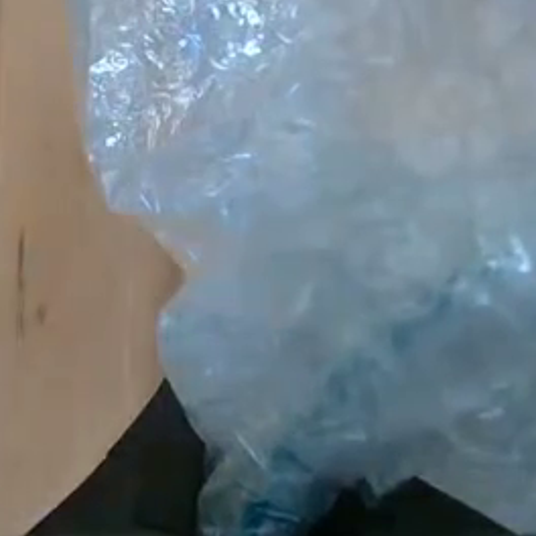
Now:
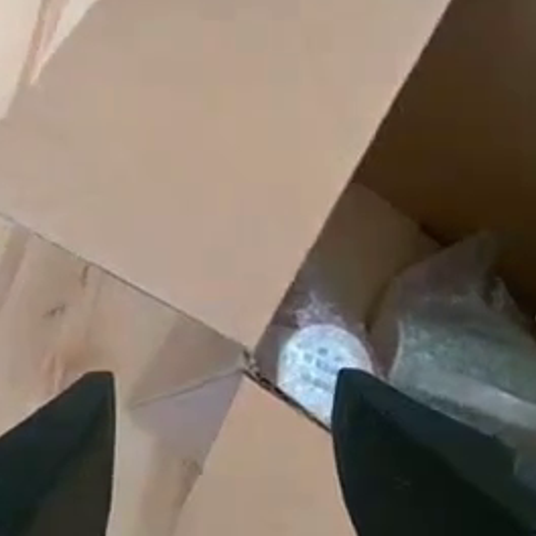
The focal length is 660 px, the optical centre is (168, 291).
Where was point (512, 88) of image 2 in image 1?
out of view
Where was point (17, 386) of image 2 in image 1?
[65, 154]
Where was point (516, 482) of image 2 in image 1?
on the gripper
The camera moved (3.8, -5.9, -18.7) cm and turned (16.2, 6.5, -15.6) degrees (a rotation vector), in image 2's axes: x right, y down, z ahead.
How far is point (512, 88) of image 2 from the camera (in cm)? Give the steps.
In image 1: out of view, so can't triangulate
Estimated depth ≈ 38.3 cm
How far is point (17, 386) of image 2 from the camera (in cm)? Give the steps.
In image 1: (65, 154)
Lens distortion: small
With the camera's turn undone = (65, 154) rotated by (-16.2, -6.5, 15.6) degrees = (6, 307)
Disparity in y = 307 − 386 = -79 px
Pixels from centre = 307 − 291 = 16 px
Depth = (focal length × move down − pixels from centre × move ahead) / disparity = (660 × (-5.9) − 16 × (-18.7)) / (-79) = (-3894 − (-299.2)) / (-79) = -3594.8 / (-79) = 45.5 cm
